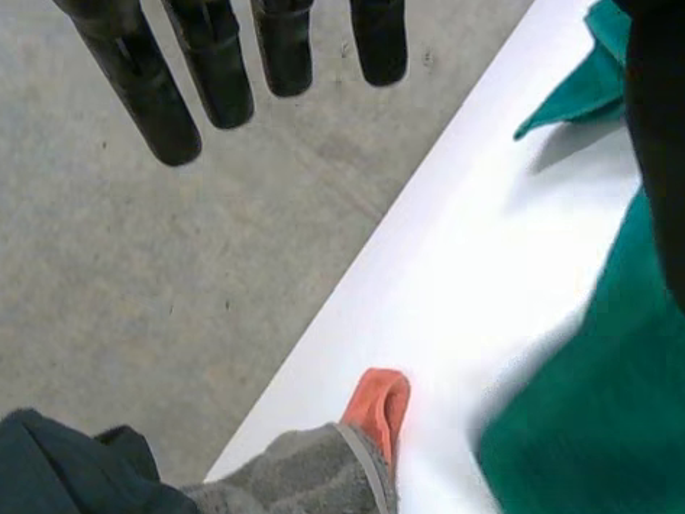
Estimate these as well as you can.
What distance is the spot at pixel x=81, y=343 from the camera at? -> 0.664 metres
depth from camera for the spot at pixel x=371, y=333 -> 0.543 metres
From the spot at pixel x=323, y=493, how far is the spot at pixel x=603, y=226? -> 0.235 metres
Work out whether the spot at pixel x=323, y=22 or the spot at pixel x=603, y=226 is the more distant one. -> The spot at pixel x=323, y=22
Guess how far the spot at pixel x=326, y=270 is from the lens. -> 0.744 metres
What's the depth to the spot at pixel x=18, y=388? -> 0.648 metres
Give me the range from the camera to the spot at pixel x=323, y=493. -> 0.329 metres
